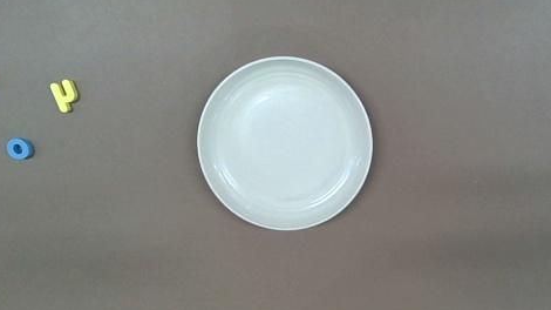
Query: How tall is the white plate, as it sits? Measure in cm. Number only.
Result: 1.7
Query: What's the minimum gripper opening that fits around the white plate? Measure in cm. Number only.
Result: 19.8
